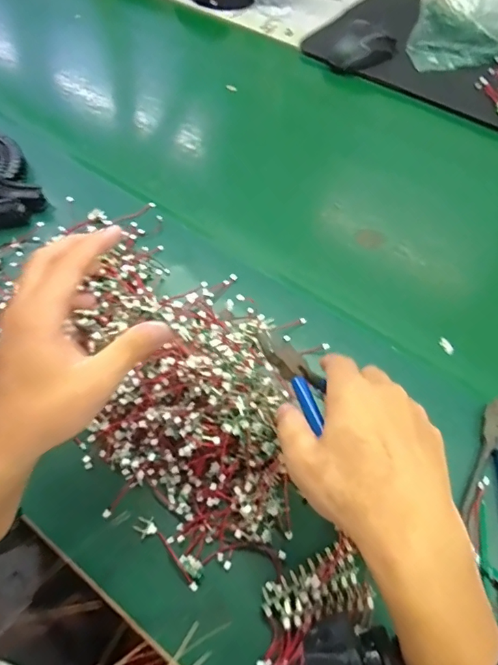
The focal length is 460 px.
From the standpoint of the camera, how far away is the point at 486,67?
66.0 centimetres

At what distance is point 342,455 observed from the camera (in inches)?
9.58

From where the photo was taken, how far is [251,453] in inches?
14.22

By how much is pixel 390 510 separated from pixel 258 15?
843 millimetres

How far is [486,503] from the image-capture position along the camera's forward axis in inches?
14.12

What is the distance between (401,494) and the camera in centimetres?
22.7

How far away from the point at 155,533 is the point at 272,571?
0.301ft

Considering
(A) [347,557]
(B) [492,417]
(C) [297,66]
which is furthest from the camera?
(C) [297,66]

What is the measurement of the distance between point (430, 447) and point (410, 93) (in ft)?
2.04

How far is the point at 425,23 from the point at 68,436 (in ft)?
2.50

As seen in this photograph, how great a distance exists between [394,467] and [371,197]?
2.145ft

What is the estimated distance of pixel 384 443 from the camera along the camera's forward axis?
24.0 centimetres

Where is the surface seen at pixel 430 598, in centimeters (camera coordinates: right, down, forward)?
(8.2, 12.0, 21.0)

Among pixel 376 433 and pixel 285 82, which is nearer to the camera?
pixel 376 433

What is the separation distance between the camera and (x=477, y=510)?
1.157 ft

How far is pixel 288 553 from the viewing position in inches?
13.66

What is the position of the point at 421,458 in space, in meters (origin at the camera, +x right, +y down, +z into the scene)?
(0.089, 0.065, 0.238)

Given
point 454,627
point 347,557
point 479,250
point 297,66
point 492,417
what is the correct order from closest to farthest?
point 454,627, point 347,557, point 492,417, point 479,250, point 297,66

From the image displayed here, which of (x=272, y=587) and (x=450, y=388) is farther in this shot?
(x=450, y=388)

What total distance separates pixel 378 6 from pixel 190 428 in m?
0.84

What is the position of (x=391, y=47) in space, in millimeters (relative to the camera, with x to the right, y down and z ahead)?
(220, -436, 683)

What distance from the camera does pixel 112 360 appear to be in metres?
0.28

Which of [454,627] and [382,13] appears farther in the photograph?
[382,13]
